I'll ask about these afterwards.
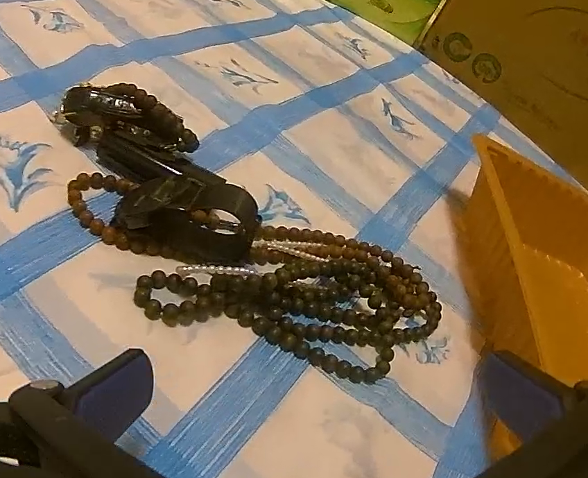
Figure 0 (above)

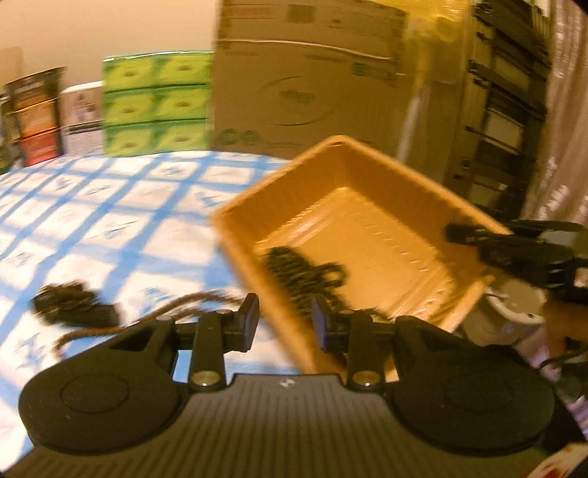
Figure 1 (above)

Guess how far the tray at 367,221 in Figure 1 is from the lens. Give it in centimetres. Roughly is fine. 33
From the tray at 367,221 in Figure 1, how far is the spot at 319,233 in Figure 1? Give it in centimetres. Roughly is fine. 6
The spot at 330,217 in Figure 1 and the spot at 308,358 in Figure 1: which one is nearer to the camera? spot at 308,358 in Figure 1
